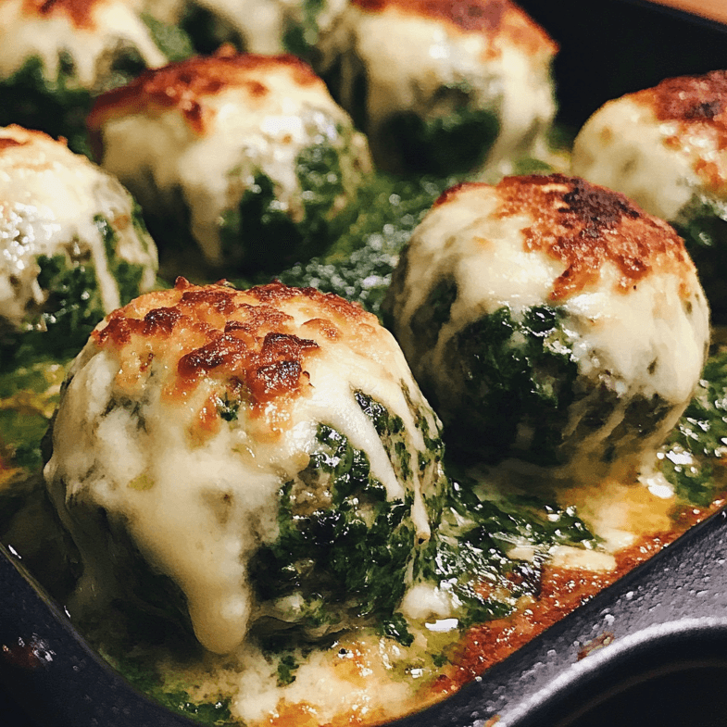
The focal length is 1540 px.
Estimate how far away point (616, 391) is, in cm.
22.5
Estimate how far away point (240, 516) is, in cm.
19.4
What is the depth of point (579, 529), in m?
0.22
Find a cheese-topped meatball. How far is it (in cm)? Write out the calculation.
Pixel: (244, 462)
Endpoints: (50, 432), (442, 498)
Size in pixels = √((442 − 50)² + (498 − 432)²) = 398 px
Actual size ≈ 5.2 cm
Distance from the camera = focal length × actual size ÷ size in pixels = 1540 × 5.2 ÷ 398 = 20.1 cm
